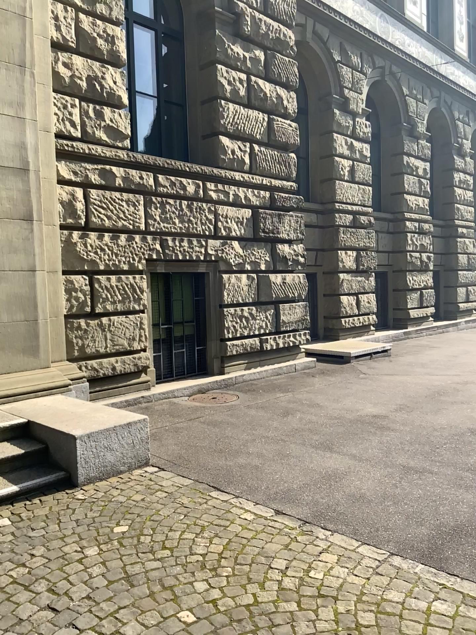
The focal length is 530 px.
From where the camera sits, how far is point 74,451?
13.2 feet

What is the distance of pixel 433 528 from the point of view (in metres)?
3.23

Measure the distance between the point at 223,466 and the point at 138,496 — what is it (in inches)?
30.5

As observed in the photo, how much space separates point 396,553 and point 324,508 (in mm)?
633

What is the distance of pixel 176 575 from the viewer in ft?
9.00

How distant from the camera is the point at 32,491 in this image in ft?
12.5

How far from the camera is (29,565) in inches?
114

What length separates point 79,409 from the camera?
4.64m

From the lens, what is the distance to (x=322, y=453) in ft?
14.8

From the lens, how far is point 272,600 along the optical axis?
99.3 inches

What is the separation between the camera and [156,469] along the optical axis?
438 cm

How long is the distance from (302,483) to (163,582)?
1495 mm

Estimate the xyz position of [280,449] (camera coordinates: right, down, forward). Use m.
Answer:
(0.38, 1.21, 4.62)

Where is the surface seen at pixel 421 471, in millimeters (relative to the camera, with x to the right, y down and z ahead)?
(1429, 1245, 4102)

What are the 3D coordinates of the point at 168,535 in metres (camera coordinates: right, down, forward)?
(-0.41, 1.34, 3.16)
